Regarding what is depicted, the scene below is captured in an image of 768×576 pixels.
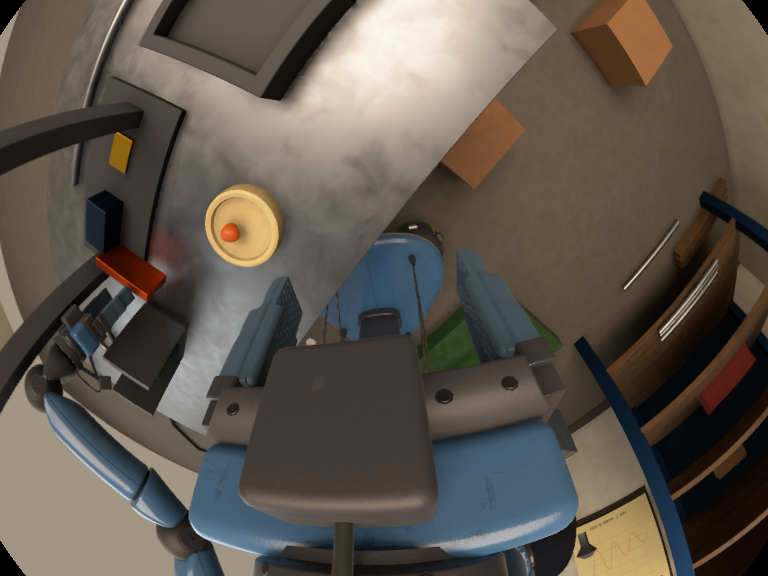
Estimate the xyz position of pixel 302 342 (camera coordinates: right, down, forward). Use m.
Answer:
(-0.488, 0.326, 1.589)

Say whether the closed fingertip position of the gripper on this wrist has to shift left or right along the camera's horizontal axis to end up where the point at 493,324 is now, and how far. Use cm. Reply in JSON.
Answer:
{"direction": "right", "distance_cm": 4.6}

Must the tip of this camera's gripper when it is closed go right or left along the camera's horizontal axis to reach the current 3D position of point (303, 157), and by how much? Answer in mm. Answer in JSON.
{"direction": "left", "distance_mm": 100}

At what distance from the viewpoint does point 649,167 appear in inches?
38.34

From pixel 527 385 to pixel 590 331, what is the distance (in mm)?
2238

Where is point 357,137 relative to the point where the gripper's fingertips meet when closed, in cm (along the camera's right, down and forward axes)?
(-2.8, -18.8, 15.8)

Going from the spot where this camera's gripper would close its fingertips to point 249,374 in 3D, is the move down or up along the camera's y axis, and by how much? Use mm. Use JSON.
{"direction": "down", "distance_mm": 36}

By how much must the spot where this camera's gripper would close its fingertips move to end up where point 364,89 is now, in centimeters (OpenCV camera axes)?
(-1.8, -24.2, 12.2)

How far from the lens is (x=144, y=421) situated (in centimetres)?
251.3

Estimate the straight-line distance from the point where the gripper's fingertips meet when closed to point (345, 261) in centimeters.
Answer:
26.7

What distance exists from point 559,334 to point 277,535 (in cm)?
206.6

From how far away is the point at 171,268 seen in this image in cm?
40.6

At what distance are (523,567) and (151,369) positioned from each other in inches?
22.41

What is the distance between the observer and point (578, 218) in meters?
1.181

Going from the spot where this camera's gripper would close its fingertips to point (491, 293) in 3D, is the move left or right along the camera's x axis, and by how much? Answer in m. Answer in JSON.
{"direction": "right", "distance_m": 0.051}

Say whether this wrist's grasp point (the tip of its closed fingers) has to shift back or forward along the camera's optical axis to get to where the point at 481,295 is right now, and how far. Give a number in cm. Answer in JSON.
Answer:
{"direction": "back", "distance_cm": 4.6}

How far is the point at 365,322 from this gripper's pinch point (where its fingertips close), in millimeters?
927

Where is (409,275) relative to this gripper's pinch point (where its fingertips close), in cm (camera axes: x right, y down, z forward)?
(10.1, -4.4, 87.6)

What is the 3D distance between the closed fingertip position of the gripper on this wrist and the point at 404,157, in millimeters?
244

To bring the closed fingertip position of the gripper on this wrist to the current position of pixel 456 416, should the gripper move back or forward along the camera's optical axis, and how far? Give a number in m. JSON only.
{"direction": "back", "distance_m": 0.098}
